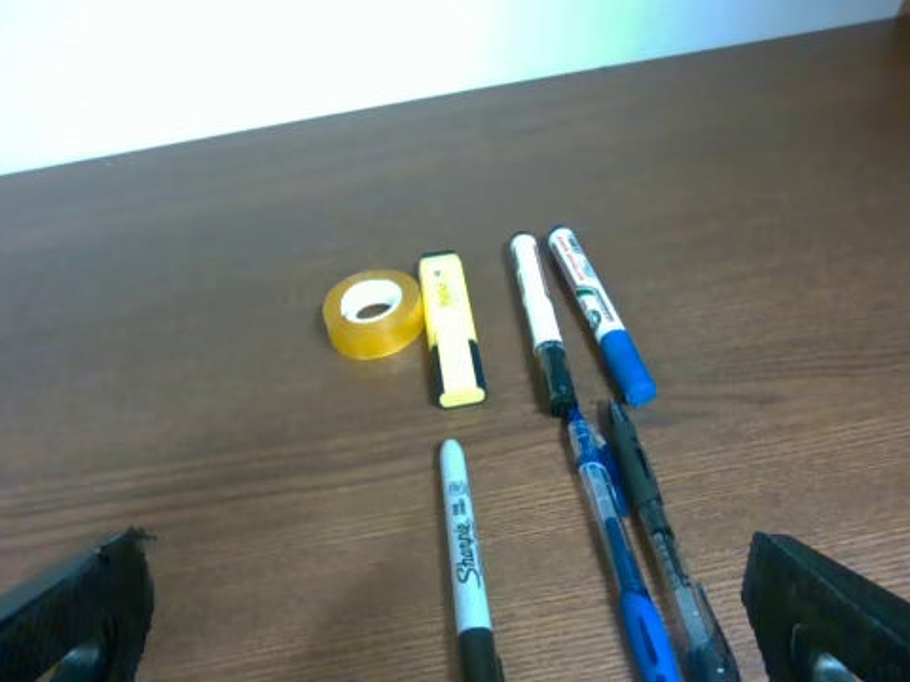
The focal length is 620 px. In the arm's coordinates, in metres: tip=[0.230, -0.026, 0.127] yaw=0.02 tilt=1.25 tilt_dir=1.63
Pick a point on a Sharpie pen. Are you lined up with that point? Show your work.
Sharpie pen: pixel (473, 618)
Spot straight below the gripper: below the picture
Offset right in the picture ≈ -0.008 m
Offset up in the picture ≈ 0.045 m
Picture right, in the arm's axes = (cos(yaw), sin(yaw)) = (cos(0.02), sin(0.02)) = (1.000, 0.020)
Picture up, in the arm's axes = (-sin(yaw), cos(yaw)) = (-0.020, 1.000)
Move = offset right × picture right + offset up × picture up = -0.008 × (1.000, 0.020) + 0.045 × (-0.020, 1.000) = (-0.009, 0.045) m
Goal = tip + move = (0.230, -0.026) + (-0.009, 0.045) = (0.221, 0.019) m
Length of the move = √((-0.009)² + 0.045²) = 0.046 m
Lined up (within 0.02 m)? 0.046 ≥ 0.02, so no
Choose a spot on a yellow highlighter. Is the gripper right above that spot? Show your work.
Yellow highlighter: pixel (440, 268)
Spot straight below the gripper: below the picture
Offset right in the picture ≈ -0.023 m
Offset up in the picture ≈ 0.248 m
Picture right, in the arm's axes = (cos(yaw), sin(yaw)) = (cos(0.02), sin(0.02)) = (1.000, 0.020)
Picture up, in the arm's axes = (-sin(yaw), cos(yaw)) = (-0.020, 1.000)
Move = offset right × picture right + offset up × picture up = -0.023 × (1.000, 0.020) + 0.248 × (-0.020, 1.000) = (-0.028, 0.248) m
Goal = tip + move = (0.230, -0.026) + (-0.028, 0.248) = (0.202, 0.222) m
Length of the move = √((-0.028)² + 0.248²) = 0.250 m
Lined up (within 0.02 m)? 0.250 ≥ 0.02, so no
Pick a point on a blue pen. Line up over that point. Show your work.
Blue pen: pixel (651, 645)
Spot straight below the gripper: below the picture
Offset right in the picture ≈ 0.052 m
Offset up in the picture ≈ 0.035 m
Picture right, in the arm's axes = (cos(yaw), sin(yaw)) = (cos(0.02), sin(0.02)) = (1.000, 0.020)
Picture up, in the arm's axes = (-sin(yaw), cos(yaw)) = (-0.020, 1.000)
Move = offset right × picture right + offset up × picture up = 0.052 × (1.000, 0.020) + 0.035 × (-0.020, 1.000) = (0.051, 0.036) m
Goal = tip + move = (0.230, -0.026) + (0.051, 0.036) = (0.281, 0.010) m
Length of the move = √(0.051² + 0.036²) = 0.062 m
Lined up already (within 0.02 m)? 0.062 ≥ 0.02, so no
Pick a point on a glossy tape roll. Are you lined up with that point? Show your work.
Glossy tape roll: pixel (372, 302)
Spot straight below the gripper: below the picture
Offset right in the picture ≈ -0.062 m
Offset up in the picture ≈ 0.223 m
Picture right, in the arm's axes = (cos(yaw), sin(yaw)) = (cos(0.02), sin(0.02)) = (1.000, 0.020)
Picture up, in the arm's axes = (-sin(yaw), cos(yaw)) = (-0.020, 1.000)
Move = offset right × picture right + offset up × picture up = -0.062 × (1.000, 0.020) + 0.223 × (-0.020, 1.000) = (-0.066, 0.222) m
Goal = tip + move = (0.230, -0.026) + (-0.066, 0.222) = (0.164, 0.196) m
Length of the move = √((-0.066)² + 0.222²) = 0.232 m
Lined up (within 0.02 m)? 0.232 ≥ 0.02, so no
